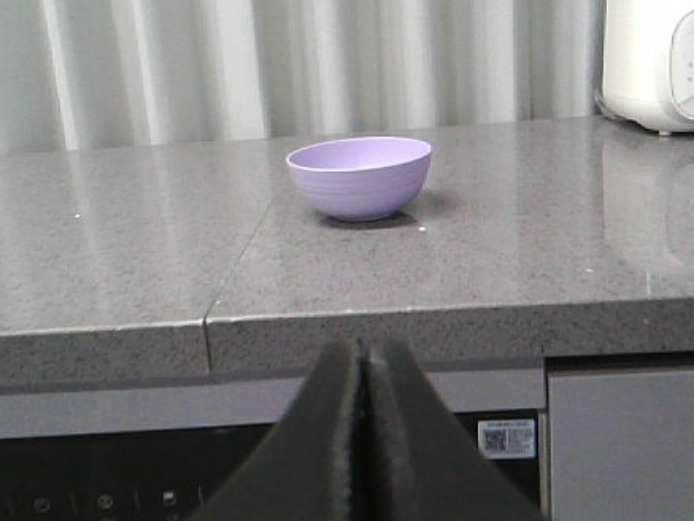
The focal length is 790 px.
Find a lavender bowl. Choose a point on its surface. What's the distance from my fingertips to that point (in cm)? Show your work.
Where the fingertips would meet: at (367, 395), depth ≈ 12.0 cm
Lavender bowl: at (354, 178), depth ≈ 65.4 cm
Forward = object depth − fingertip depth = 65.4 − 12.0 = 53.4 cm
Right of the fingertips ≈ -1.0 cm
Down from the fingertips ≈ -4.7 cm
Total distance = √(forward² + right² + down²) = √(53.4² + (-1.0)² + (-4.7)²) = 53.6 cm
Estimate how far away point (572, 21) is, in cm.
109.7
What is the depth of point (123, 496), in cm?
57.1
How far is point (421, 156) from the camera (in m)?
0.675
